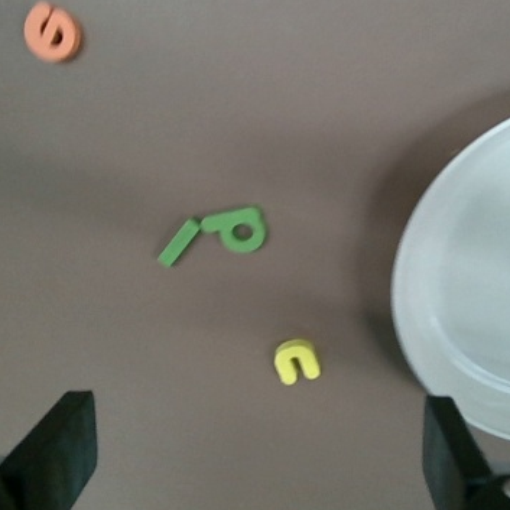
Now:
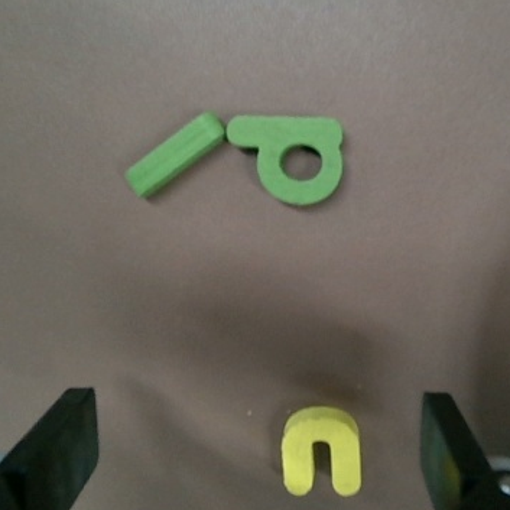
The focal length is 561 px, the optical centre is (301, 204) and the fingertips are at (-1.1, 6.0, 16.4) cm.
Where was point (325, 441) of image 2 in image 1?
[296, 356]
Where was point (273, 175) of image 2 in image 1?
[231, 241]
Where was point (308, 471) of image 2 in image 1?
[291, 372]
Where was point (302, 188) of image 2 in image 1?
[247, 244]
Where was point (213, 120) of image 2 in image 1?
[193, 222]
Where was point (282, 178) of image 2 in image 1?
[235, 241]
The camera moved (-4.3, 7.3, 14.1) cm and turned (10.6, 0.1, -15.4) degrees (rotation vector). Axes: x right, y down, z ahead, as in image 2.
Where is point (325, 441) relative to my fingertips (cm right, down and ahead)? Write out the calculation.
Match in image 1: (296, 356)
Lens distortion: small
Without the rotation = (296, 356) rotated by (-10.6, -0.1, 15.4) degrees = (237, 466)
Shift in x = 237 - 325 = -88 px
Pixels from centre = 237 - 301 = -64 px
Depth = (focal length * move right - pixels from centre * move ahead) / shift = (561 * (-4.3) - (-64) * 14.1) / (-88) = (-2412.3 - (-902.4)) / (-88) = -1509.9 / (-88) = 17.2 cm
Right of the camera = (x - centre x) * depth / focal length = (325 - 301) * 17.2 / 561 = 0.7 cm
Down from the camera = (y - centre y) * depth / focal length = (441 - 204) * 17.2 / 561 = 7.3 cm
From the fingertips = (right, down, depth) - fingertips = (0.7, 7.3, 17.2) - (-1.1, 6.0, 16.4) = (1.8, 1.3, 0.8) cm
Between the fingers? maybe
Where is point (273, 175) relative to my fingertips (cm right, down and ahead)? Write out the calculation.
Match in image 1: (231, 241)
Lens distortion: small
Without the rotation = (231, 241) rotated by (-10.6, -0.1, 15.4) degrees = (206, 326)
Shift in y = 326 - 175 = 151 px
Pixels from centre = 326 - 204 = 122 px
Depth = (focal length * move down - pixels from centre * move ahead) / shift = (561 * 7.3 - 122 * 14.1) / 151 = (4095.3 - 1720.2) / 151 = 2375.1 / 151 = 15.7 cm
Right of the camera = (x - centre x) * depth / focal length = (273 - 301) * 15.7 / 561 = -0.8 cm
Down from the camera = (y - centre y) * depth / focal length = (175 - 204) * 15.7 / 561 = -0.8 cm
From the fingertips = (right, down, depth) - fingertips = (-0.8, -0.8, 15.7) - (-1.1, 6.0, 16.4) = (0.3, -6.8, -0.7) cm
Between the fingers? no
